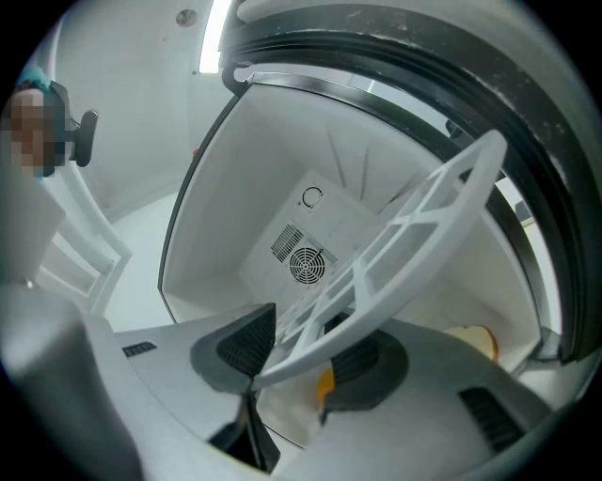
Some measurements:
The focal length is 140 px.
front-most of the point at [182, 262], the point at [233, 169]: The point at [233, 169]
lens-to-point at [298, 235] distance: 0.31 metres
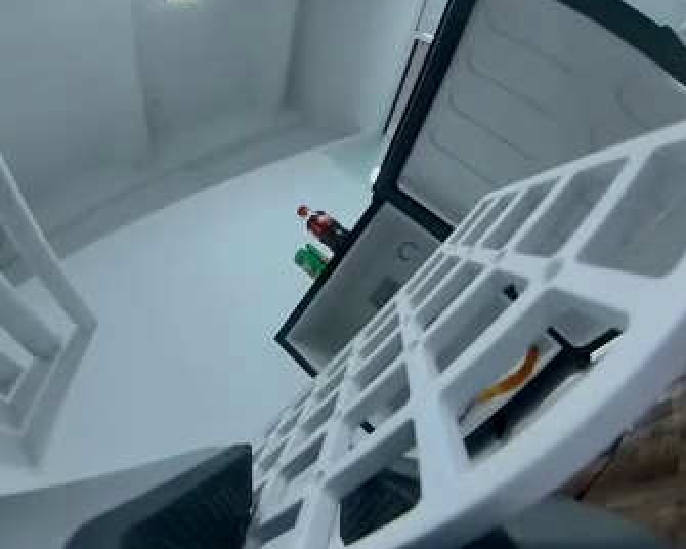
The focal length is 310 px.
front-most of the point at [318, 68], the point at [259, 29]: The point at [259, 29]
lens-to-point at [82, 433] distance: 0.83 metres
